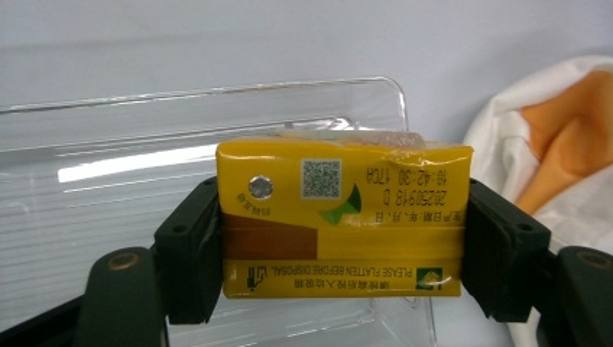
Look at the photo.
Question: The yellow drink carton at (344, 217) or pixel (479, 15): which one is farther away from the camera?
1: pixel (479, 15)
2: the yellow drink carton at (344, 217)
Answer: 1

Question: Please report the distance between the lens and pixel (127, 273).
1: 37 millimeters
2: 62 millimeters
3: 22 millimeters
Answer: 2

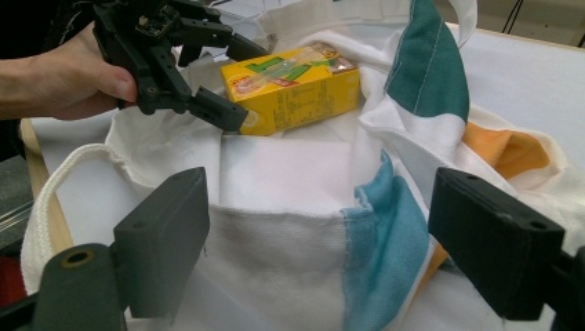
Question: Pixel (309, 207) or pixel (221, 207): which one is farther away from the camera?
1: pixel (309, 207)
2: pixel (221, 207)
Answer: 1

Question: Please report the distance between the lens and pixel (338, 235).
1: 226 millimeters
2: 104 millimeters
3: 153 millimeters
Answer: 2

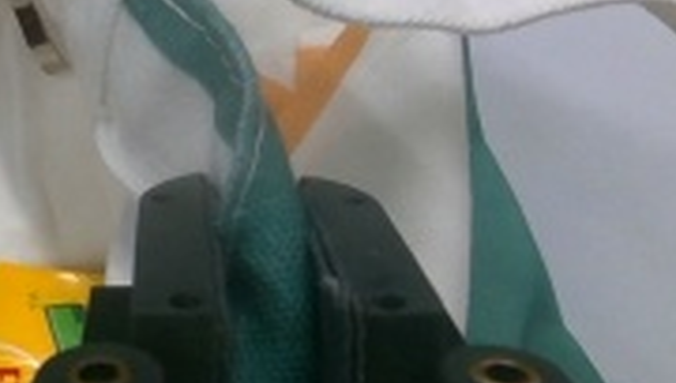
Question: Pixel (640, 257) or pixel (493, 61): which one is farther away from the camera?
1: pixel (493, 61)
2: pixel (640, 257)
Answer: 1

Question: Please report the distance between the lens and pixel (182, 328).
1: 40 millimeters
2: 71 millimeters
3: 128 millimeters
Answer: 2

